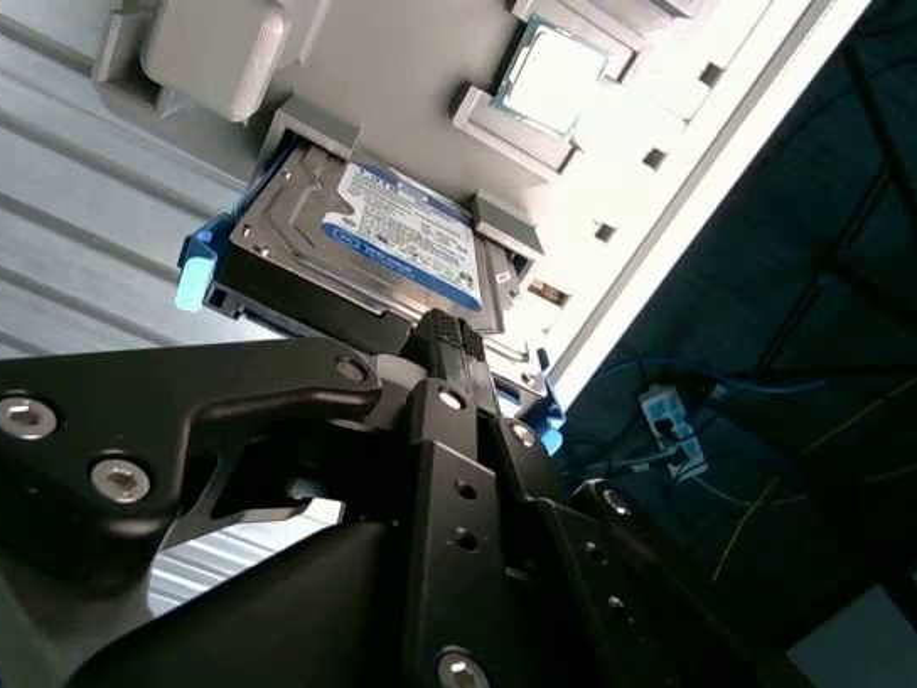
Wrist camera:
Question: If the disk and the square chip at [558, 76] were packed in a box in reverse order from how the photo shows them, which side would the disk be on, right or left?
Answer: right

Question: Suppose the square chip at [558, 76] is dragged straight away from the disk. Which way does it move in the camera's view, left or right?
Answer: right

